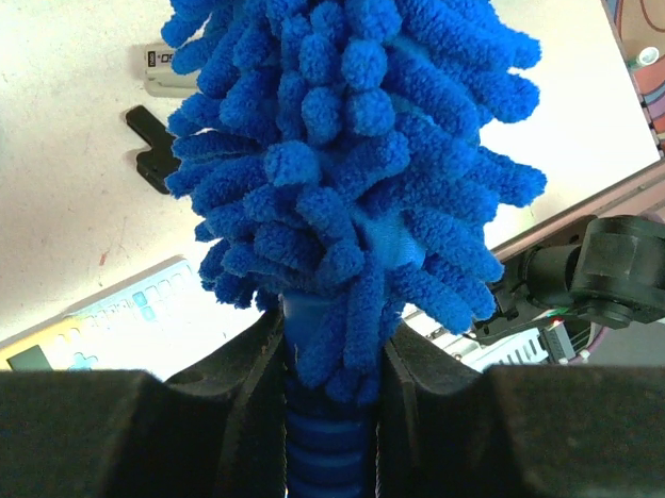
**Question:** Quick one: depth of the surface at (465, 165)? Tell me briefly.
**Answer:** Maybe 0.078 metres.

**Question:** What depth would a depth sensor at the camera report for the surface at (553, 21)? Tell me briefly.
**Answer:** Estimated at 0.479 metres.

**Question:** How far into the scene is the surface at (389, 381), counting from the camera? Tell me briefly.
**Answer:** Approximately 0.087 metres.

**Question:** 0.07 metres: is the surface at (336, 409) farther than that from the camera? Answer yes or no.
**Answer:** Yes.

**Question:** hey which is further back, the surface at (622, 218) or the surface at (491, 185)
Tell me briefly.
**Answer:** The surface at (622, 218) is deeper.

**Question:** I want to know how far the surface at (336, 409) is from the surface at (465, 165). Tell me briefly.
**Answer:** Looks like 0.061 metres.

